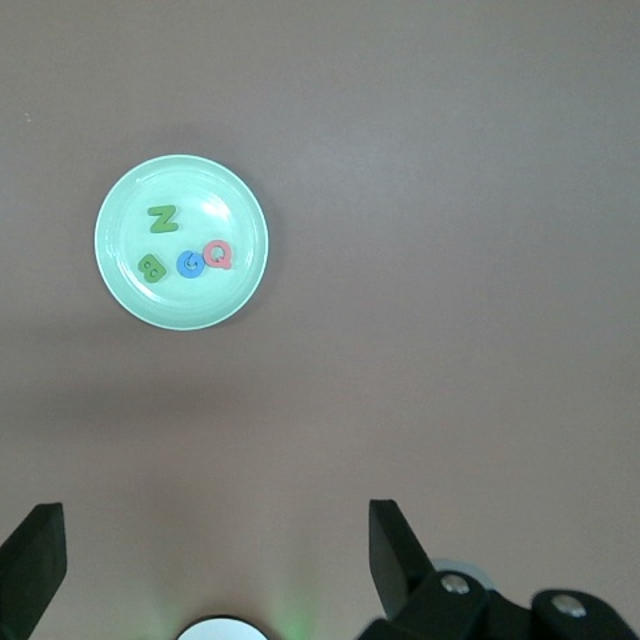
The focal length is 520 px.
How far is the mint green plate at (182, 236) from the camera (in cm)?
59.1
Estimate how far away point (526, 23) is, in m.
0.56
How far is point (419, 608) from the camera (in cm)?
9.7
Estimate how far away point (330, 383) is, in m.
0.64
